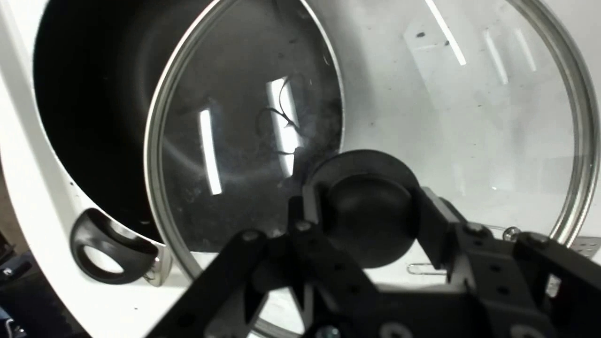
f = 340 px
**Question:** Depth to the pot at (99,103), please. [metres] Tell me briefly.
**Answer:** Somewhere near 0.348 m.

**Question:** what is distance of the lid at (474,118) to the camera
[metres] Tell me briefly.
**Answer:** Its depth is about 0.334 m.

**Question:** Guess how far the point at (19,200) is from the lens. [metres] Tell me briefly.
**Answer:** Approximately 0.472 m.

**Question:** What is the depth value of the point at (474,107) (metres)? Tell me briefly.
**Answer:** It's 0.330 m away.

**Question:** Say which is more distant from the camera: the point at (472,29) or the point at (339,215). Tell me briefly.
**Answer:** the point at (472,29)

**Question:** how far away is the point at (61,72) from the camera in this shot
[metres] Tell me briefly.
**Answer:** Looks like 0.305 m.

